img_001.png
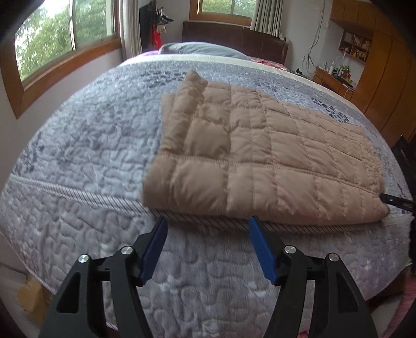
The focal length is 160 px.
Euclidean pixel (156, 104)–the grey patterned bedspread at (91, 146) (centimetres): 16.2
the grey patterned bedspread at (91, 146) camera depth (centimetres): 22.6
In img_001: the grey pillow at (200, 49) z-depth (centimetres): 85.3
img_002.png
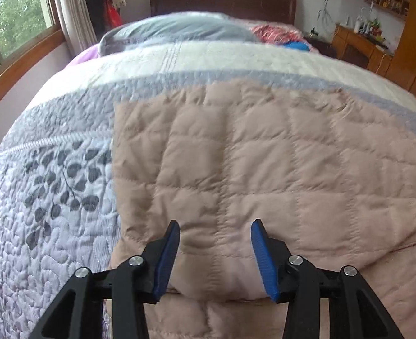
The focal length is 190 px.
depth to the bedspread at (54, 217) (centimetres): 16.8
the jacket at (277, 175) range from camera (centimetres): 15.1
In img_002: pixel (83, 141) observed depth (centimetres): 23.2
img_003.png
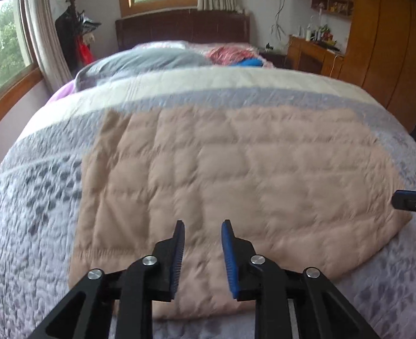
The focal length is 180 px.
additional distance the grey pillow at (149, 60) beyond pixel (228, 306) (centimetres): 59.9
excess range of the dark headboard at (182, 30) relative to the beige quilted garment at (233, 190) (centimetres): 174.9
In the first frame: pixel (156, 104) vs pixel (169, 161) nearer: pixel (169, 161)
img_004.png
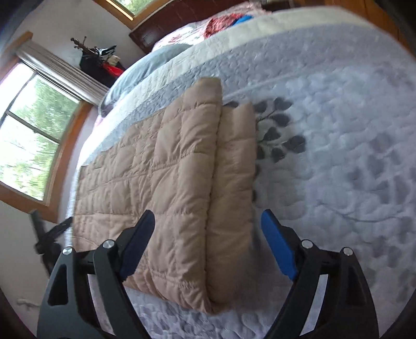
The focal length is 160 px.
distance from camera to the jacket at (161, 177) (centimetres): 17.2
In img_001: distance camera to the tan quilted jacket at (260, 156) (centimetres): 17.8
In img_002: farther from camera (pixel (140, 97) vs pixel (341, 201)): pixel (140, 97)
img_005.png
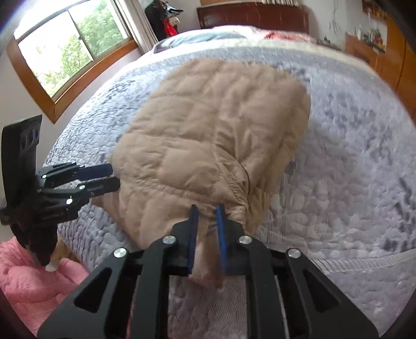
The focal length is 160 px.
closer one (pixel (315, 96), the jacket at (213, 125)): jacket at (213, 125)
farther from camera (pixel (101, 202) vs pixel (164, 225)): pixel (101, 202)
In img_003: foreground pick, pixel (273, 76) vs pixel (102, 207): pixel (102, 207)
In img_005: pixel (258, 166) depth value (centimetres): 14.4
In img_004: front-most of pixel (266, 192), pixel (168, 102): pixel (266, 192)
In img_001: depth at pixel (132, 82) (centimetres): 38.7
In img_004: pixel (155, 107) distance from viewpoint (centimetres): 31.7
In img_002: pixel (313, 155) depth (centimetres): 16.0
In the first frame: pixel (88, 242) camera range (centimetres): 14.0
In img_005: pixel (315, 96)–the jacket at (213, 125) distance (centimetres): 27.9
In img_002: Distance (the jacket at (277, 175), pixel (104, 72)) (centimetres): 44.5
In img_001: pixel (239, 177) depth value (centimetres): 16.0
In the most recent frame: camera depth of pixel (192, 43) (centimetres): 86.1
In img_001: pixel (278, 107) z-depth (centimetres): 24.6
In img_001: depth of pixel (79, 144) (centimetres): 22.5
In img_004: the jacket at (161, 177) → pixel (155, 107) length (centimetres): 21.6
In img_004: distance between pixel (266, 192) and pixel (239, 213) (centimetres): 3.7
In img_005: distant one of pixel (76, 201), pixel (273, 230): pixel (273, 230)
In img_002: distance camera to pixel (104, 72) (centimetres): 36.7
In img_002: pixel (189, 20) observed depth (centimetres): 62.7
